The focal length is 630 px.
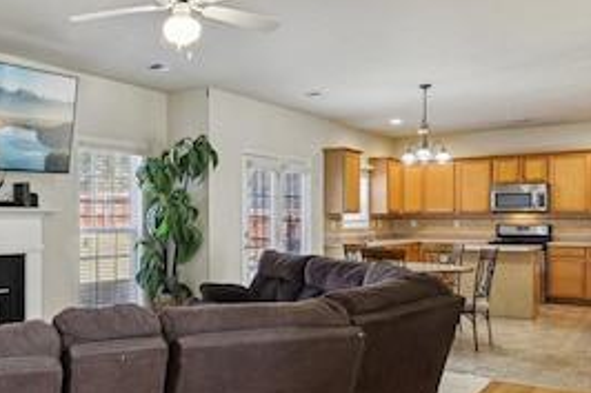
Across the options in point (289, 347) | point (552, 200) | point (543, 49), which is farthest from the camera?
point (552, 200)

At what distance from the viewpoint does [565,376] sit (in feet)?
17.4

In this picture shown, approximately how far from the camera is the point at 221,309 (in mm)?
2216

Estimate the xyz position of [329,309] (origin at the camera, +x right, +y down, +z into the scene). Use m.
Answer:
(0.11, 0.45, 2.50)

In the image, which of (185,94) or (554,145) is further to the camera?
(554,145)

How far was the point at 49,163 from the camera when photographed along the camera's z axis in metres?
4.92

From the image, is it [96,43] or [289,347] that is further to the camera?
[96,43]

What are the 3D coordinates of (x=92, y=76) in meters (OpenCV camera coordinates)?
(-1.91, -1.11, 5.71)

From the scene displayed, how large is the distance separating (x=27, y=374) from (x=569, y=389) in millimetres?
4256

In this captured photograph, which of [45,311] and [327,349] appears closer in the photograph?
[327,349]

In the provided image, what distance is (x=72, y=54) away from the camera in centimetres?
499

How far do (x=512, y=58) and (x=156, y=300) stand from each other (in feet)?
12.6

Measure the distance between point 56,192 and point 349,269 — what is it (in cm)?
261

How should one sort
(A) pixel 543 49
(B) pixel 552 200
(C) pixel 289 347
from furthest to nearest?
1. (B) pixel 552 200
2. (A) pixel 543 49
3. (C) pixel 289 347

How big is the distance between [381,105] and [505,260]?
2496 mm

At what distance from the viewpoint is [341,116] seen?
8.75 m

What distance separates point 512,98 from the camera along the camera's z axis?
7837 millimetres

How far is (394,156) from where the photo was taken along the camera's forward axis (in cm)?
1114

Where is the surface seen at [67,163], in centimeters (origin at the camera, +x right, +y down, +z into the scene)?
(-192, -28, 507)

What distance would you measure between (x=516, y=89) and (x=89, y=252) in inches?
187

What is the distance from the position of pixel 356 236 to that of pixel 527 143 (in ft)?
9.29

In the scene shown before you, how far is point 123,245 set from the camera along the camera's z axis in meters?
6.04

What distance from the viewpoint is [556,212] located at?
1004 cm
